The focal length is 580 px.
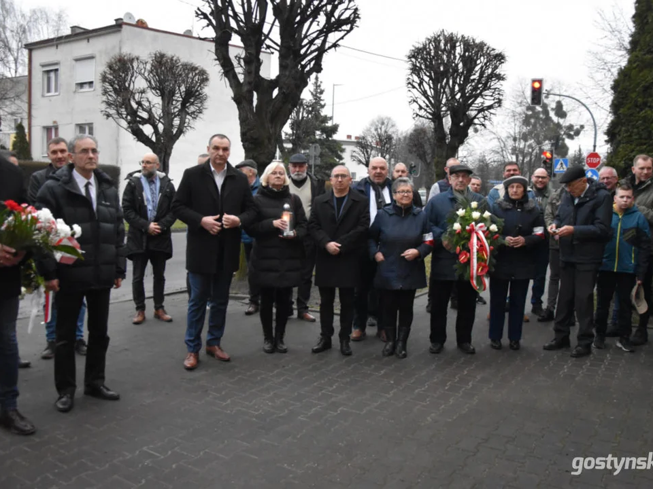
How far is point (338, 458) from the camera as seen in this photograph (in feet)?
13.3

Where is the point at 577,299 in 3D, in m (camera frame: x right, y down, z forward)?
(2.92, 0.64, 6.68)

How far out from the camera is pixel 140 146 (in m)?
33.5

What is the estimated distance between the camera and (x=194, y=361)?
602 centimetres

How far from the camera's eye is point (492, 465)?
394 cm

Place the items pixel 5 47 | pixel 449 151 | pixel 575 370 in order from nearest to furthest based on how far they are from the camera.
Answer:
pixel 575 370 < pixel 449 151 < pixel 5 47

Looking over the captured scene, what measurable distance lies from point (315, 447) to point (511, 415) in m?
1.74

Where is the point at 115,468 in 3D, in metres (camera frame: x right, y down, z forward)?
(-1.39, 1.49, 3.87)

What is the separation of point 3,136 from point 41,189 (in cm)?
4991

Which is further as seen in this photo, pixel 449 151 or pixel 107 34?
pixel 107 34

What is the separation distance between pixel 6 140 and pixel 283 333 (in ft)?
164

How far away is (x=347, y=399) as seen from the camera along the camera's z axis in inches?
205

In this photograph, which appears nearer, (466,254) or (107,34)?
(466,254)

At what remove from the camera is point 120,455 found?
4069mm

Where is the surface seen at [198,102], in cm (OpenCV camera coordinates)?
(-621, -691, 2828)

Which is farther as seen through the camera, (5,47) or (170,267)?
(5,47)

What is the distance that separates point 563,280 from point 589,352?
2.89ft

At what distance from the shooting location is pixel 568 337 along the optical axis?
22.5 ft

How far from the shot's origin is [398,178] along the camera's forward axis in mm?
6838

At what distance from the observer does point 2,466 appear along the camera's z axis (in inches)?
153

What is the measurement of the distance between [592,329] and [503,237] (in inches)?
76.6

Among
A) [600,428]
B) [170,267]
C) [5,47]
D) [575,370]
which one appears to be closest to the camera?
[600,428]

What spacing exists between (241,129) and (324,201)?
4972mm
